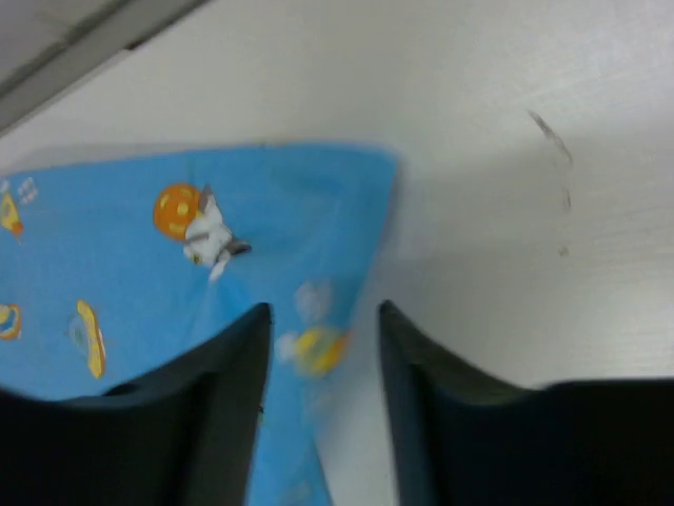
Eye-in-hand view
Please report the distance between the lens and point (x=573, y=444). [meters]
0.033 m.
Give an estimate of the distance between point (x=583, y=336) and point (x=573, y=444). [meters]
0.191 m.
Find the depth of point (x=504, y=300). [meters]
0.206 m.
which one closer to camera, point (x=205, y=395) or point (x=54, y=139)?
Point (x=205, y=395).
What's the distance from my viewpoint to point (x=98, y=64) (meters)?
0.292 m.
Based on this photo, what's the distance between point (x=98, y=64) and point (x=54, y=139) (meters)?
0.082 m.
